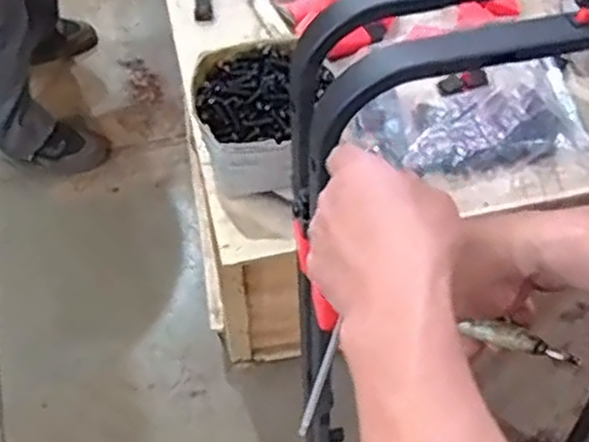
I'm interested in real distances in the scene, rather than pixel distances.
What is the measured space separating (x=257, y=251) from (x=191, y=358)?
73.1 centimetres

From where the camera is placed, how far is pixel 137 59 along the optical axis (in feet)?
5.988

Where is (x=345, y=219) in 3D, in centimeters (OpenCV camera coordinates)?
(2.9, -0.1, 42.9)

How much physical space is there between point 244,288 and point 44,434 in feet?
1.822

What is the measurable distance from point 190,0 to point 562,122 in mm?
474

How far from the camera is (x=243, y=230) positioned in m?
0.790

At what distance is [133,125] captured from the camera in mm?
1750

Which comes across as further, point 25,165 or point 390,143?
point 25,165

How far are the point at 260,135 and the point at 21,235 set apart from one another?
3.373 ft

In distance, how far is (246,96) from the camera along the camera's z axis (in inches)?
30.78

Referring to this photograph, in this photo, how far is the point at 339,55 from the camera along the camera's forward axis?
888mm

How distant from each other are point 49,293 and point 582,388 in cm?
107.4

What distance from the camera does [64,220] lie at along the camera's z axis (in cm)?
163.5

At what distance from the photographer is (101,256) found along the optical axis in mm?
1580

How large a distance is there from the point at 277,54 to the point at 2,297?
3.263 ft

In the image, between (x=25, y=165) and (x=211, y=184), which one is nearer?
(x=211, y=184)

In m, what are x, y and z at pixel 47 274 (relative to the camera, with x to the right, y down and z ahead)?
(-0.524, 0.113, 1.561)

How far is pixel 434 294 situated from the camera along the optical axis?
37.5cm

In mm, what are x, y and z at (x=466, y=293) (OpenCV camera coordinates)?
(114, 48, 498)

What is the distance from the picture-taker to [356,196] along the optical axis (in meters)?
0.432
